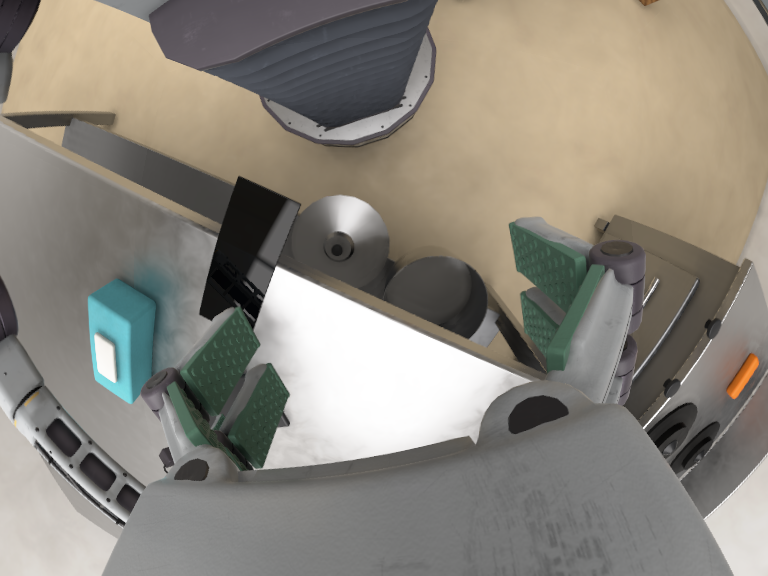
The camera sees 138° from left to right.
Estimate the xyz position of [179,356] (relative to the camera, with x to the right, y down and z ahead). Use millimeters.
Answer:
(-397, 133, 521)

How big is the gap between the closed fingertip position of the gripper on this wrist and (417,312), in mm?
977

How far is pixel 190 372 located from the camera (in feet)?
0.281

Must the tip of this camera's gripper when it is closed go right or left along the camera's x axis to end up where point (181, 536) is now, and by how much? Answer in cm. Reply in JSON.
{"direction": "left", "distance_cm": 2.9}

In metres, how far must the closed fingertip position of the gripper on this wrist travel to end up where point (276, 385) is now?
0.059

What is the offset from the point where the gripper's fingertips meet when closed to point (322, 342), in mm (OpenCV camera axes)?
(-100, 75, 376)

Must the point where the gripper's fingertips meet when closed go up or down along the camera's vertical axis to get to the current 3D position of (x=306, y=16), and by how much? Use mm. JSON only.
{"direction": "up", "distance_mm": 247}

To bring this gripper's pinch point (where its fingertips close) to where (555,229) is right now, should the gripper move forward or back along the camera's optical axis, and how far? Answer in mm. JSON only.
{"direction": "back", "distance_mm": 36}

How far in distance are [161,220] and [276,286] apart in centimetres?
22.7

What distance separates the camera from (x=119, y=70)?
924mm

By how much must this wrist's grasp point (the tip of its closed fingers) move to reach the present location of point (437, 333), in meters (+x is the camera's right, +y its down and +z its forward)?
(0.086, 0.061, 0.383)

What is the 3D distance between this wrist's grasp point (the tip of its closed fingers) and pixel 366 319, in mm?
362

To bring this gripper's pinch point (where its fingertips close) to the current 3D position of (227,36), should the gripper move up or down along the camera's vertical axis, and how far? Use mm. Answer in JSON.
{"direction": "up", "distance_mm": 242}

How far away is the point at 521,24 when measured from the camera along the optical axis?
36.47 inches

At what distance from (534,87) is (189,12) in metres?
1.312

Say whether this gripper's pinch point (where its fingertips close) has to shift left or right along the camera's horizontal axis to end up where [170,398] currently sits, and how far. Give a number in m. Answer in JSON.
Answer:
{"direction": "left", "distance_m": 0.061}

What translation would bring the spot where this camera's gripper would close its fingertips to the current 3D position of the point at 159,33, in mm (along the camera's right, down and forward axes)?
(-226, -269, 60)

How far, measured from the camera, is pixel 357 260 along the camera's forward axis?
100.6 cm

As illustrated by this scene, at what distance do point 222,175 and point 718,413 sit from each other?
7.632ft

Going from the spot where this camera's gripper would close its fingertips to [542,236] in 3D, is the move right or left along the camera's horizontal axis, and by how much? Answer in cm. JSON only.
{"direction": "right", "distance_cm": 4.9}
